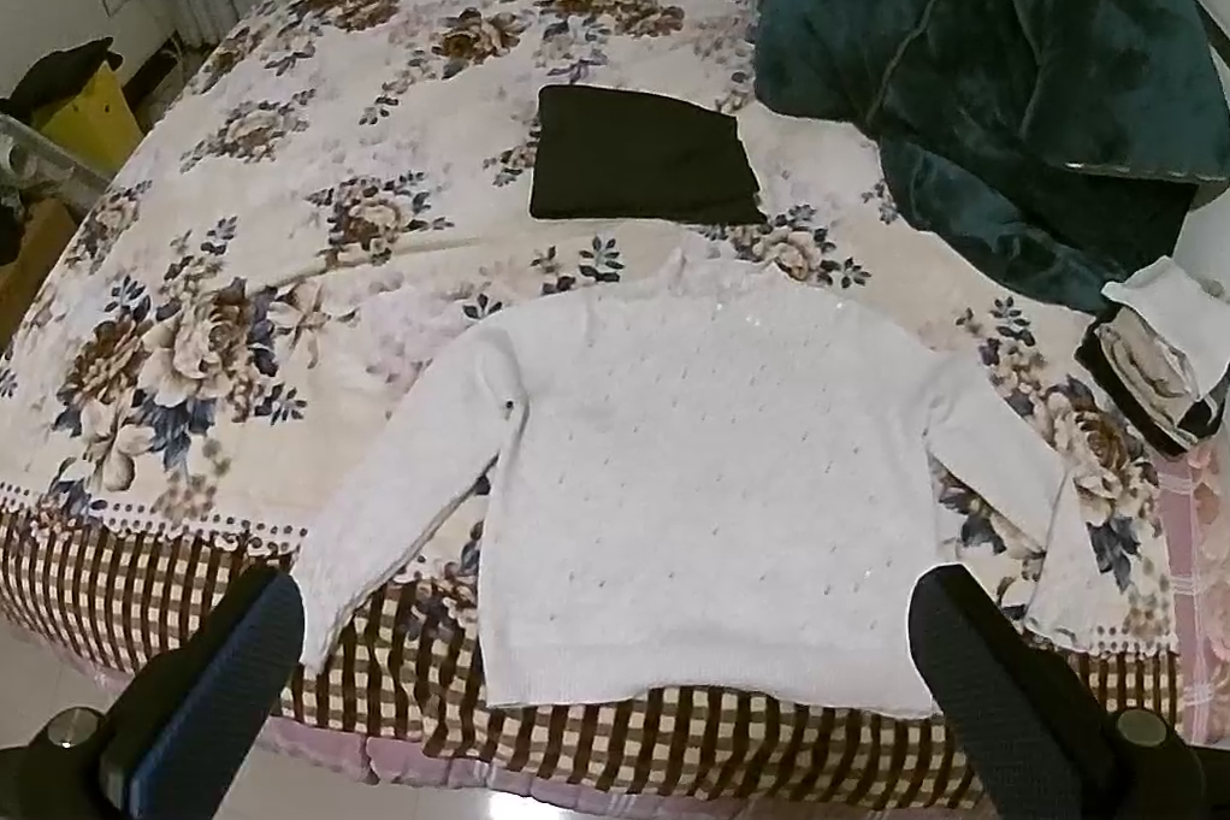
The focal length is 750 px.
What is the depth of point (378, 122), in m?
1.127
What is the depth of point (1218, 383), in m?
0.783
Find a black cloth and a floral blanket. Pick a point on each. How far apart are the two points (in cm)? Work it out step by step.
Black cloth: at (613, 152), depth ≈ 105.4 cm
Floral blanket: at (319, 217), depth ≈ 100.9 cm
Gap in the image plane ≈ 43.5 cm
Depth gap = 105.4 − 100.9 = 4.5 cm
Distance = √(gap in the image plane² + depth gap²) = √(43.5² + 4.5²) = 43.7 cm
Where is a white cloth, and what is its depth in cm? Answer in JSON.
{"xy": [707, 446], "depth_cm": 81.1}
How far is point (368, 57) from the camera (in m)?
1.239
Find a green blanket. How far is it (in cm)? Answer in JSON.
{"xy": [1007, 27], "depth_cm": 97.2}
